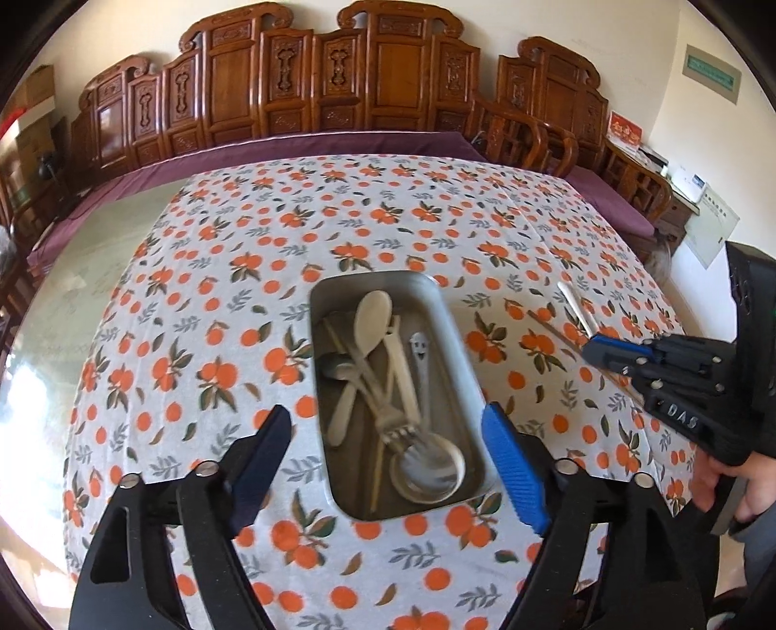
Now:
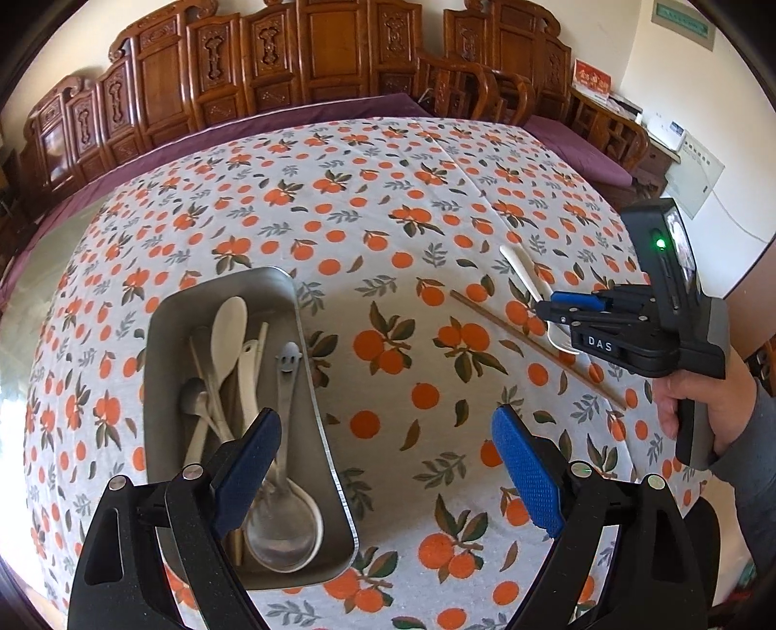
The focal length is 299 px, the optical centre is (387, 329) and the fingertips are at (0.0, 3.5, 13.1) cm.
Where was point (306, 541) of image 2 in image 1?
[448, 479]
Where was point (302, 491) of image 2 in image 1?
[446, 440]
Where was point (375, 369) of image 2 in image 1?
[482, 358]
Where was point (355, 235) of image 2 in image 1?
[455, 259]
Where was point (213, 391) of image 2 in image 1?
[361, 363]
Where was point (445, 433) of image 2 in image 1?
[530, 407]
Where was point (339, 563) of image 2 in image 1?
[466, 499]
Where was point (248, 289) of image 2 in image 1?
[391, 286]
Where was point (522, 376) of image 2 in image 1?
[576, 374]
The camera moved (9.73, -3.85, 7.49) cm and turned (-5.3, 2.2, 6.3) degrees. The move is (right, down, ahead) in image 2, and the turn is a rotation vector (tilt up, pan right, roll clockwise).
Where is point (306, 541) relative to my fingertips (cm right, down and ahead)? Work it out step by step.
Same point in image 1: (448, 479)
Lens distortion: too large to triangulate
Estimated depth ≈ 13.4 cm
Right of the camera ≈ -4.6 cm
Down from the camera ≈ 12.1 cm
From the fingertips = (right, down, depth) - fingertips = (-4.6, 12.1, 13.4) - (0.0, 3.5, 13.1) = (-4.6, 8.6, 0.3) cm
If I closed now, would that point be between the fingertips? no
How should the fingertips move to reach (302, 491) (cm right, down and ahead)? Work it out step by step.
Same point in image 1: (446, 440)
Lens distortion: too large to triangulate
Estimated depth ≈ 16.1 cm
Right of the camera ≈ -5.3 cm
Down from the camera ≈ 10.0 cm
From the fingertips = (right, down, depth) - fingertips = (-5.3, 10.0, 16.1) - (0.0, 3.5, 13.1) = (-5.3, 6.5, 3.0) cm
If I closed now, would that point be between the fingertips? no
